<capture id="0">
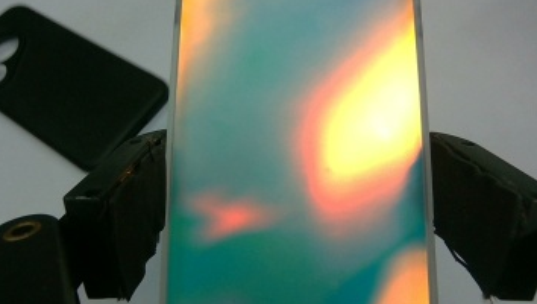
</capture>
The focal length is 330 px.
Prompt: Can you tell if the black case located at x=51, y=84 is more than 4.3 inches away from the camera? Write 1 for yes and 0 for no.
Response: 1

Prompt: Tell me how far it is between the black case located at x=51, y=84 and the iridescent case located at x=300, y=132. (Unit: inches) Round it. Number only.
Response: 9

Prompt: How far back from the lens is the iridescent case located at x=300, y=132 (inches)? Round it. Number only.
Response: 3

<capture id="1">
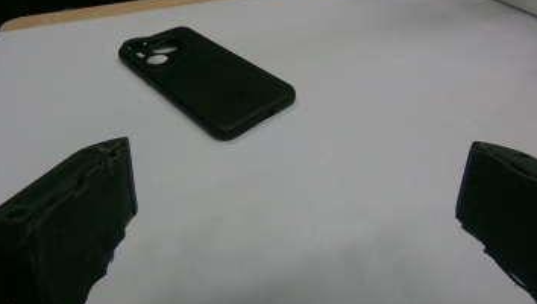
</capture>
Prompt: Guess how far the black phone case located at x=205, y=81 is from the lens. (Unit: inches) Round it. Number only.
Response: 10

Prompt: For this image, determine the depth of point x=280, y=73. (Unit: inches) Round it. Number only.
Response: 11

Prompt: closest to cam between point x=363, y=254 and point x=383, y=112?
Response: point x=363, y=254

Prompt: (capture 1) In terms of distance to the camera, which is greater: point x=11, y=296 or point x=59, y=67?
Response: point x=59, y=67

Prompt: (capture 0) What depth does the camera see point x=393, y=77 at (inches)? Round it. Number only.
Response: 3

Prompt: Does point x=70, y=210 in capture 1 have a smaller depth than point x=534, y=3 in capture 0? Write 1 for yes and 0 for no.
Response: 1

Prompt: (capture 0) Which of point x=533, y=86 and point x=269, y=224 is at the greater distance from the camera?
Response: point x=533, y=86

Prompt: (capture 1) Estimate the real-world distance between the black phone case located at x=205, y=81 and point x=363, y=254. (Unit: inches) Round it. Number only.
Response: 7

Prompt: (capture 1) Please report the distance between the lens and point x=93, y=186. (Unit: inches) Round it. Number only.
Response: 3

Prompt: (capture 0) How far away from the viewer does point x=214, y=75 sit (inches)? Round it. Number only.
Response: 3

